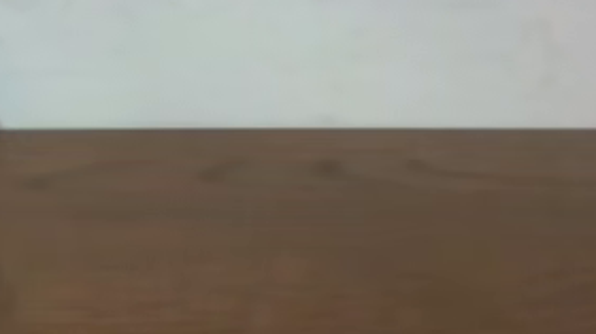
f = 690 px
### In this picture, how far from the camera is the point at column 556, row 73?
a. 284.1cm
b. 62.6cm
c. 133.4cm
b

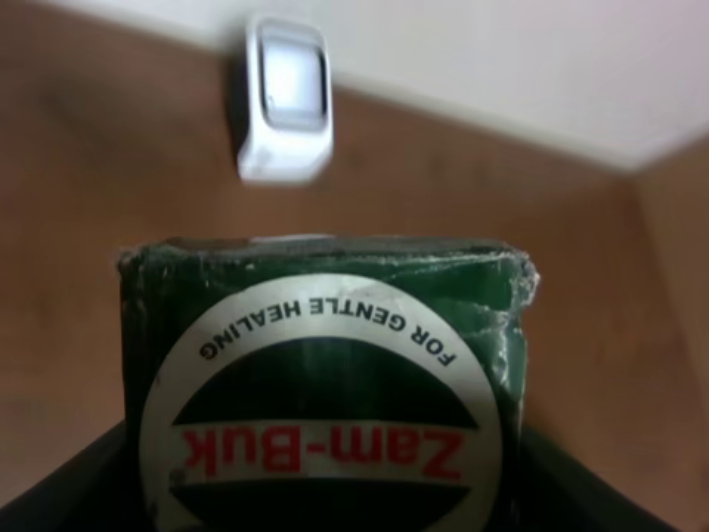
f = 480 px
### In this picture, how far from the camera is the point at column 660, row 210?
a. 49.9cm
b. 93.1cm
b

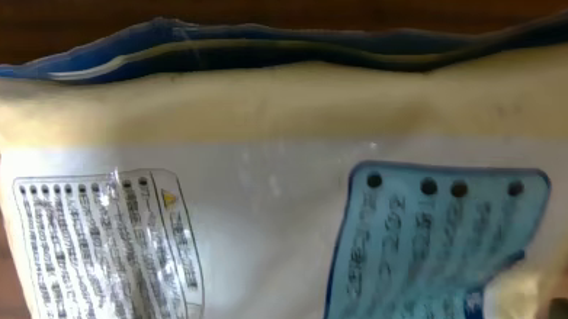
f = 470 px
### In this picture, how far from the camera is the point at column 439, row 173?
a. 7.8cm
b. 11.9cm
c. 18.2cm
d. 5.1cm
a

